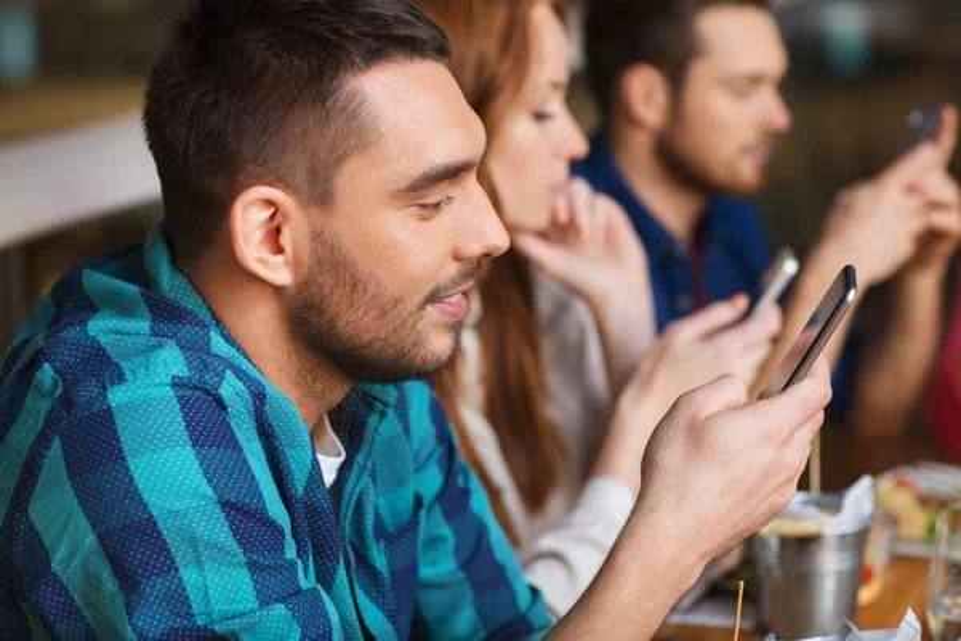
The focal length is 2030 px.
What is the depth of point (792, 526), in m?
1.428
